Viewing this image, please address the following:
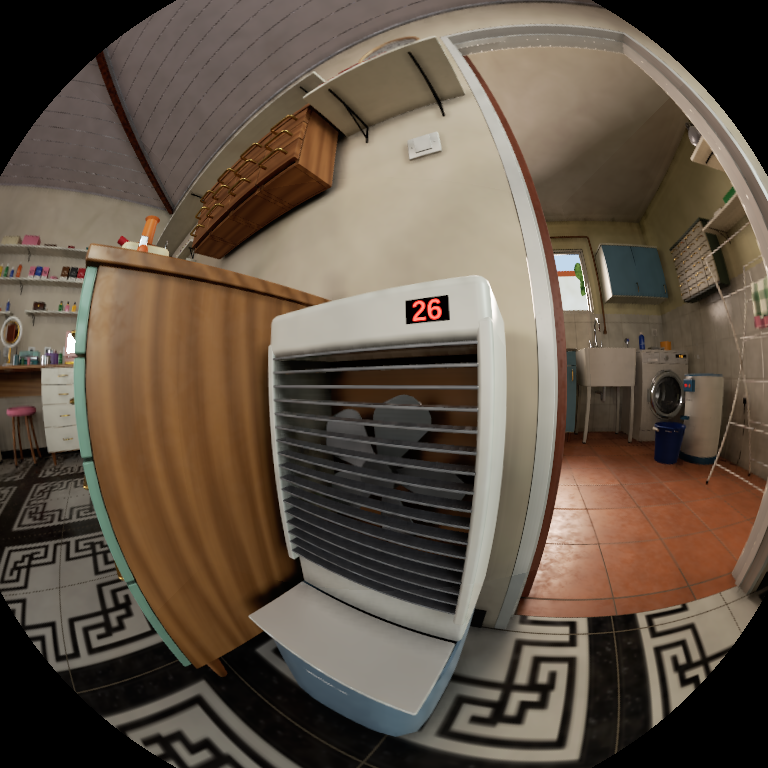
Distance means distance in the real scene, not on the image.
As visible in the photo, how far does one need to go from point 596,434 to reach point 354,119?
310.2 cm

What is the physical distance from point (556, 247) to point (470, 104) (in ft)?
9.114

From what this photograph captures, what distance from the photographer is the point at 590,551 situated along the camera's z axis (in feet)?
1.918

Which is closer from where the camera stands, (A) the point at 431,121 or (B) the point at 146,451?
(B) the point at 146,451

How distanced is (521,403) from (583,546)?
768mm

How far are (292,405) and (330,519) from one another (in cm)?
16.3

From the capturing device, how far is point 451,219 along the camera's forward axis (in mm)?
451

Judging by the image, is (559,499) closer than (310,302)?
No

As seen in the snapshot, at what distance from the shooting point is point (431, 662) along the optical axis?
0.610 feet

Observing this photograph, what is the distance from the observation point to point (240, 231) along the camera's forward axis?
749 mm

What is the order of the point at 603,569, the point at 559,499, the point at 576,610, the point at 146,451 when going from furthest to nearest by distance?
the point at 559,499
the point at 603,569
the point at 576,610
the point at 146,451

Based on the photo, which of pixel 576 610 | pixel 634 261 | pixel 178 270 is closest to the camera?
pixel 178 270

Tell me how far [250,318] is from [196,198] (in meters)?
1.472

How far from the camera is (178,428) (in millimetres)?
271

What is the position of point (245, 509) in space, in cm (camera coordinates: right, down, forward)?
(-22.5, 20.4, 35.3)

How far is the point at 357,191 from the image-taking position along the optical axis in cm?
56.5

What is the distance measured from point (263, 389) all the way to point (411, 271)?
36.2cm

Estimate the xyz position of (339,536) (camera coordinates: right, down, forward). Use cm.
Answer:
(-5.4, 18.4, 27.8)

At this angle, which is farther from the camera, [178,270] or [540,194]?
[540,194]

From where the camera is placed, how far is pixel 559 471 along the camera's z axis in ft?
1.539

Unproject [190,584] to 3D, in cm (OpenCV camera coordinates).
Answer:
(-29.2, 30.2, 23.6)

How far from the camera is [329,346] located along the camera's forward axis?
0.901 feet

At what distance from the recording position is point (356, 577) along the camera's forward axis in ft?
0.914
